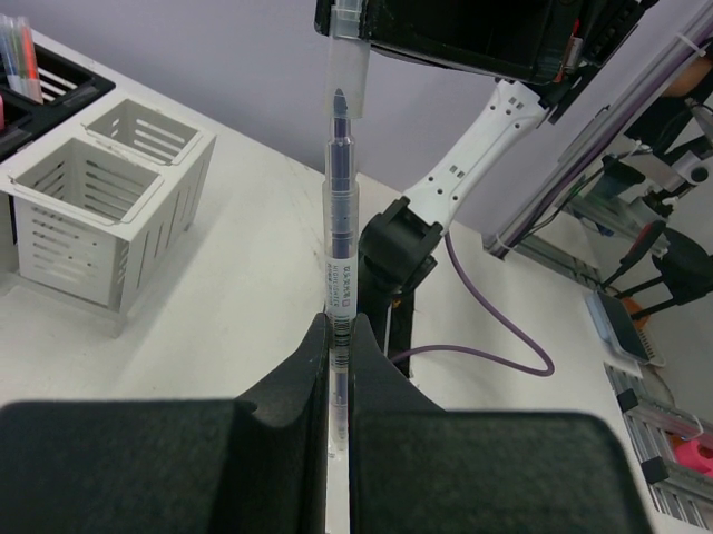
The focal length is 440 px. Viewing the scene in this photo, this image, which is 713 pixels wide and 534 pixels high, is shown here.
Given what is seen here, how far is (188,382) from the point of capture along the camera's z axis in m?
0.40

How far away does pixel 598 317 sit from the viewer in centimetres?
83.4

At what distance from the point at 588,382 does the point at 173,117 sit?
0.70 metres

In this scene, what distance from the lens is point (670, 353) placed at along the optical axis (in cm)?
213.5

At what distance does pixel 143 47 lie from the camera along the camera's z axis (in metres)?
0.68

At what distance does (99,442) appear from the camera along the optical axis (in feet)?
0.11

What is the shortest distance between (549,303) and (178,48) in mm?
773

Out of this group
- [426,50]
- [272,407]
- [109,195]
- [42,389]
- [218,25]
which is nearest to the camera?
[272,407]

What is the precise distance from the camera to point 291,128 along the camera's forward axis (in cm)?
74.5

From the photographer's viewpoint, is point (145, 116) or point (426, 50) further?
point (145, 116)

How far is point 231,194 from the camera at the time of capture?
1.996 ft

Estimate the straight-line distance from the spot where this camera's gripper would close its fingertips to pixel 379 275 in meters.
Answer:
0.36

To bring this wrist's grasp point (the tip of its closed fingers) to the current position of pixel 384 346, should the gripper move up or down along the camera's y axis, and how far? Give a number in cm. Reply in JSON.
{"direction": "down", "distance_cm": 7.1}

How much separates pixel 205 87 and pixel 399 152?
34.2 centimetres

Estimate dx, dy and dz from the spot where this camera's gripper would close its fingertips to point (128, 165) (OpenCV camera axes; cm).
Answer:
(-19.6, -11.6, 22.7)

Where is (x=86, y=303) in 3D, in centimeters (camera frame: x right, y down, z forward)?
(-25.5, 3.0, 39.5)

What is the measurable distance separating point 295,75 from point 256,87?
70 mm

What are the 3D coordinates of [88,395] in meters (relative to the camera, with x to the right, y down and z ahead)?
(-0.228, 0.104, 0.356)

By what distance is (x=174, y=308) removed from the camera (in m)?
0.45

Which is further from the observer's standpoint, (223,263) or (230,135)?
(230,135)

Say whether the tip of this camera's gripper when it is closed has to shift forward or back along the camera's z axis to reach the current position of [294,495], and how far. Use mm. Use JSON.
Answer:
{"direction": "back", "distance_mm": 89}

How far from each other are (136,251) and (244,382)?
0.533ft

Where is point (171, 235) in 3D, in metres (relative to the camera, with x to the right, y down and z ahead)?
(-0.198, -0.036, 0.445)

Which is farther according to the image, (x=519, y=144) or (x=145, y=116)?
(x=519, y=144)

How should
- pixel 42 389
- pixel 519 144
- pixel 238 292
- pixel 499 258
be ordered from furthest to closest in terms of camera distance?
pixel 499 258 > pixel 519 144 > pixel 238 292 > pixel 42 389

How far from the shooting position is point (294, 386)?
86 millimetres

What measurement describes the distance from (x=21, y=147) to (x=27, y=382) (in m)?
0.18
